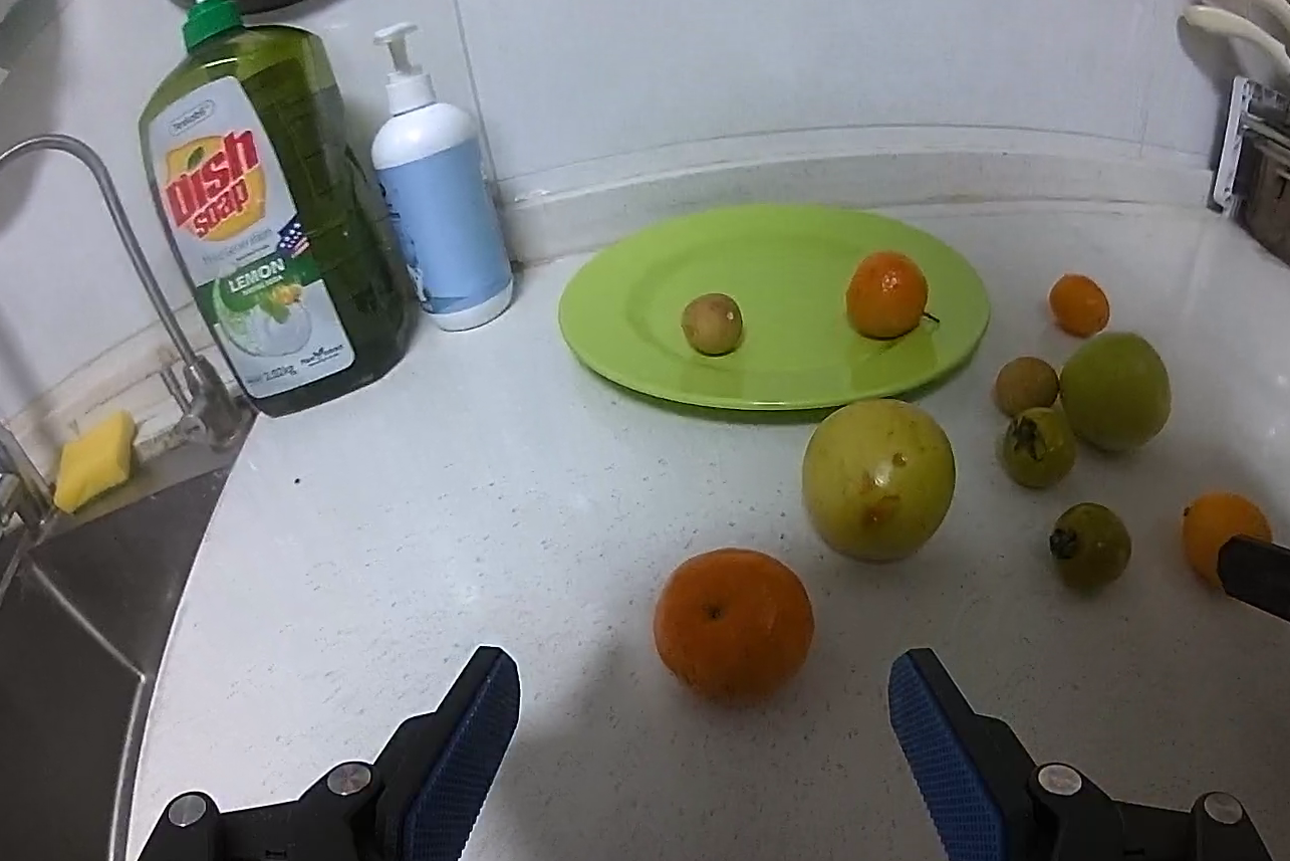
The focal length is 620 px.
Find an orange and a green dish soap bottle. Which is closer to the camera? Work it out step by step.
Orange: pixel (736, 622), depth ≈ 14.7 cm
Green dish soap bottle: pixel (261, 191), depth ≈ 21.4 cm
Compare the depths: 14.7 < 21.4
Answer: orange
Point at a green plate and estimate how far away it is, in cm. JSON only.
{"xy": [786, 259], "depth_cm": 34.6}
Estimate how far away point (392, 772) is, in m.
0.074
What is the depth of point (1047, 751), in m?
0.142
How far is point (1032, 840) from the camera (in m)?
0.063
